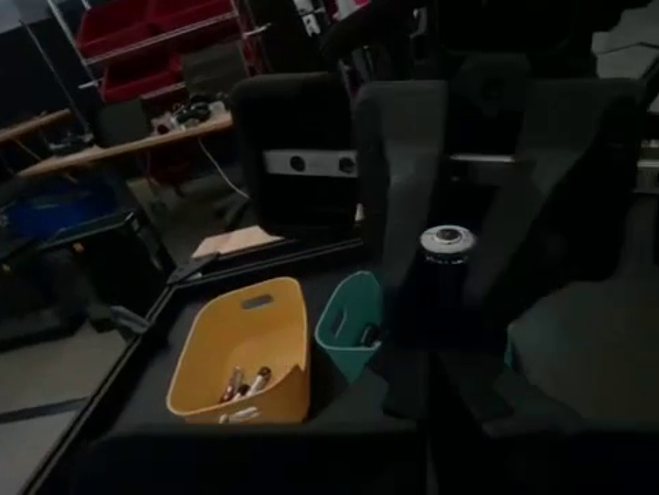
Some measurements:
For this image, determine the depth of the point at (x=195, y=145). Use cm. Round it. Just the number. 326
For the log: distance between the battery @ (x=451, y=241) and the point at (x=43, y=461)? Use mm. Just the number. 462
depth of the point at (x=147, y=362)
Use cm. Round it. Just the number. 52
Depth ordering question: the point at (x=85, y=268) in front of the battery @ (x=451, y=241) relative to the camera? no
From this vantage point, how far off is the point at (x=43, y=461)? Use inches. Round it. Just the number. 16
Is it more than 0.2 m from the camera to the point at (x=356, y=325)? yes
